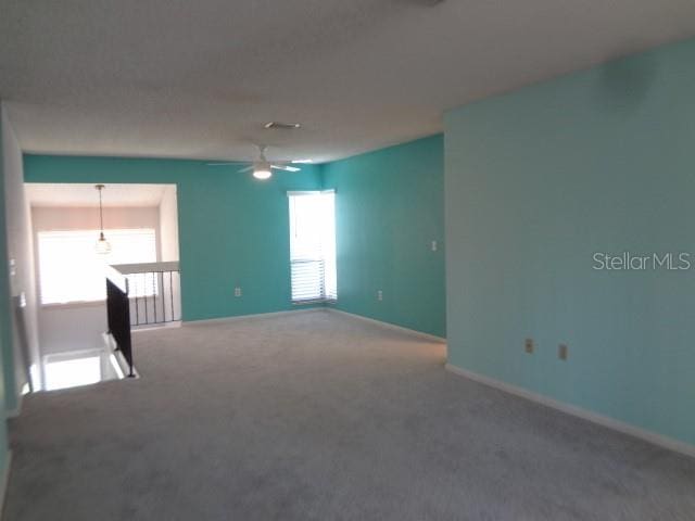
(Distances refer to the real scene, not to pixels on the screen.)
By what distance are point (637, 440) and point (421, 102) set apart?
288 cm

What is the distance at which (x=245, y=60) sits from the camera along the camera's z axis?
3.08 meters

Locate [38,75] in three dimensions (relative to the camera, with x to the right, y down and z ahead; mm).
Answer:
(-1946, -1166, 3285)

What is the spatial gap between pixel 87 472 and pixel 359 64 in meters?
2.92

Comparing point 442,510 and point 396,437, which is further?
point 396,437

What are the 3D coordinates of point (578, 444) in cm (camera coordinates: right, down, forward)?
(143, 114, 323)

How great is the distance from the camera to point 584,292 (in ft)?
11.8

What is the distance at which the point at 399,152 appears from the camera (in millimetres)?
6477

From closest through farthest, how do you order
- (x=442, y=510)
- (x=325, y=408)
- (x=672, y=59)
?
1. (x=442, y=510)
2. (x=672, y=59)
3. (x=325, y=408)

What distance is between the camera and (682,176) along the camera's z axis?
118 inches

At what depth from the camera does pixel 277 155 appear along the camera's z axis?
7.11 metres

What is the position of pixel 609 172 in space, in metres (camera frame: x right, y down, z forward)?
(1.71, -0.58, 3.40)

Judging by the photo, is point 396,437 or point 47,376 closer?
point 396,437

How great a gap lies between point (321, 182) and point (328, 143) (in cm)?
202

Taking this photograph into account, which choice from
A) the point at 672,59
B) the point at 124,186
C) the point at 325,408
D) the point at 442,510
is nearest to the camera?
the point at 442,510

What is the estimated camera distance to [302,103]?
420 cm

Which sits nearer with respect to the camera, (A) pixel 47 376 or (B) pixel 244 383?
(B) pixel 244 383

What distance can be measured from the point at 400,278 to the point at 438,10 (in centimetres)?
440

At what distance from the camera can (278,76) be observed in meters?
3.44

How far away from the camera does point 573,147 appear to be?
3.62m

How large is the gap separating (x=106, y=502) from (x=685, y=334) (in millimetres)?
3338

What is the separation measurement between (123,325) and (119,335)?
17.9 inches

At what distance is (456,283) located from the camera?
187 inches
